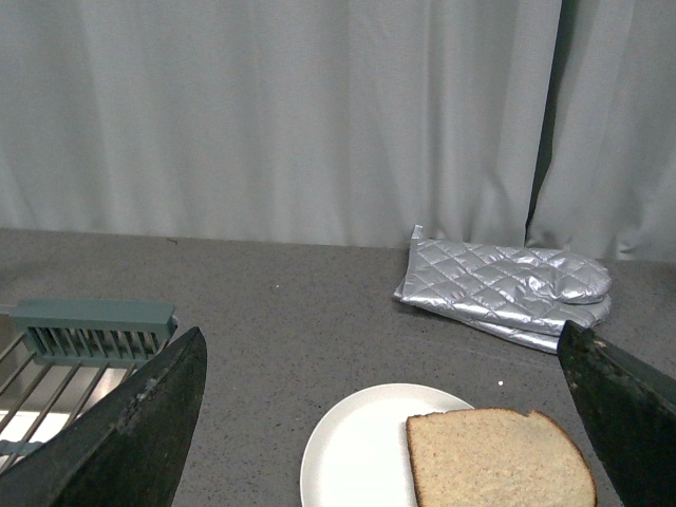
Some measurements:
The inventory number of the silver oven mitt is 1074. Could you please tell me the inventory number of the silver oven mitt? The inventory number of the silver oven mitt is 1074.
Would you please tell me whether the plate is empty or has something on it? The plate has something resting partly on it.
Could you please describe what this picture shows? A slice of bread lies partly on a white plate on a dark grey surface, with a silver quilted oven mitt behind it, a green and metal rack-like object at the left, and a pale curtain in the background.
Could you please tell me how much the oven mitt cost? Sorry, the photo can't show that.
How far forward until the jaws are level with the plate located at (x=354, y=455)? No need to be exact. 15 cm from the fingertips.
